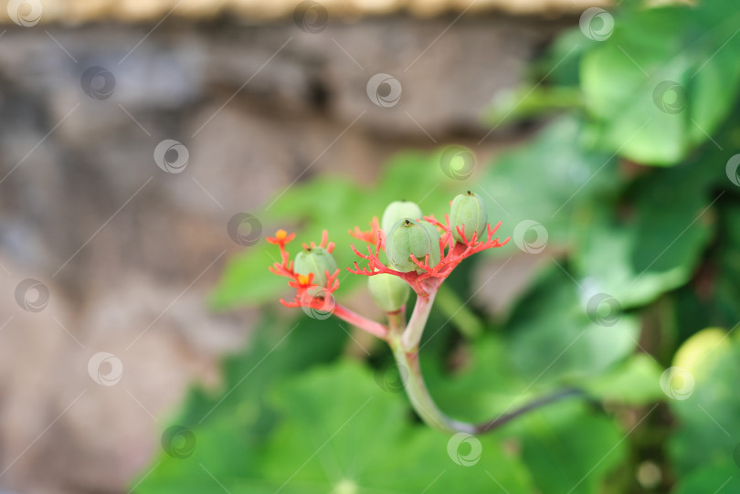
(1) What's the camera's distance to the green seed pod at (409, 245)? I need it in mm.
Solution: about 278 millimetres
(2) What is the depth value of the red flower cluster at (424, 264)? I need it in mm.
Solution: about 283 millimetres
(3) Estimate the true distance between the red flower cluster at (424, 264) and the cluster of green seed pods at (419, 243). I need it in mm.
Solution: about 8 millimetres
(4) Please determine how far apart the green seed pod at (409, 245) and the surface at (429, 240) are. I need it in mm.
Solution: about 6 millimetres
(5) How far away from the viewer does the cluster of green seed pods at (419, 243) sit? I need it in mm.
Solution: about 278 millimetres
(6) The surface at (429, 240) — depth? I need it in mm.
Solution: about 281 millimetres
